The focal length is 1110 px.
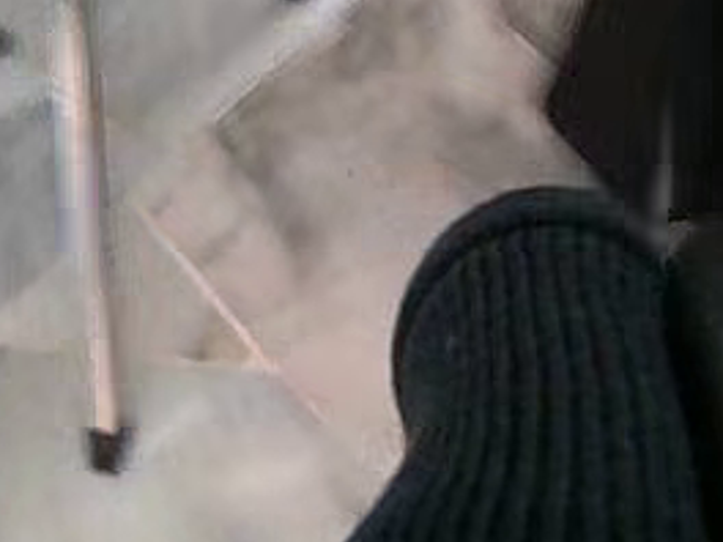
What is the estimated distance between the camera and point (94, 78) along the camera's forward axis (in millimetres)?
696

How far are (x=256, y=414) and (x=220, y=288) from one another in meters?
0.108

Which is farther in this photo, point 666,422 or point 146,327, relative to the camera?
point 146,327

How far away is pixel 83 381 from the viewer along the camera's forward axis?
2.697ft

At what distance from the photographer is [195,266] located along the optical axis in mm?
858

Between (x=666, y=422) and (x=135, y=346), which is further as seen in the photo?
(x=135, y=346)

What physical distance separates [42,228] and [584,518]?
87.6 centimetres

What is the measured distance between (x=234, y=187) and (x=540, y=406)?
835 mm

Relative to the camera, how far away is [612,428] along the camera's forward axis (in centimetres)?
6.5

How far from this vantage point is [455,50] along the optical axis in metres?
0.927

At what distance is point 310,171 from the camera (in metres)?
0.887

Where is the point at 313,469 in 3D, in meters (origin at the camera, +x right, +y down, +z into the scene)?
(-0.031, 0.133, 0.762)

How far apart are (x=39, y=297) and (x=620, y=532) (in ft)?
2.766

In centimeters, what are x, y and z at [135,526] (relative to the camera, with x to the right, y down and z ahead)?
(-14.9, 17.0, 76.4)

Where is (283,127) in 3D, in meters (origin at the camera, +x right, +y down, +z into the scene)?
(-0.063, -0.119, 0.914)

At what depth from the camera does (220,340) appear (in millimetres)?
822

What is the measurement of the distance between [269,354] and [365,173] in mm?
167

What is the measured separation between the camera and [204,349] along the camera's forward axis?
82.2cm

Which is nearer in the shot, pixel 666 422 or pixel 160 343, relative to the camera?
pixel 666 422

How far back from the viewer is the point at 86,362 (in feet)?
2.720
